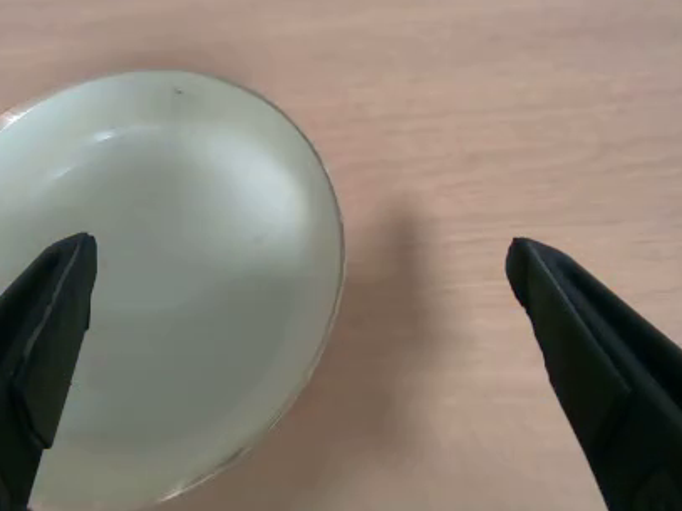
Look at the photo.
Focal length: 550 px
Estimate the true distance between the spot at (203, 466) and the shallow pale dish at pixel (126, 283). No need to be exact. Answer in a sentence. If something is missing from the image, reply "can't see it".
From the spot at (203, 466) to the shallow pale dish at pixel (126, 283) it is 3 inches.
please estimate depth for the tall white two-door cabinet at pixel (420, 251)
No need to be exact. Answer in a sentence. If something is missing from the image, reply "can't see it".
can't see it
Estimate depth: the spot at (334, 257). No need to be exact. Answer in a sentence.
The spot at (334, 257) sits 8 inches from the camera.
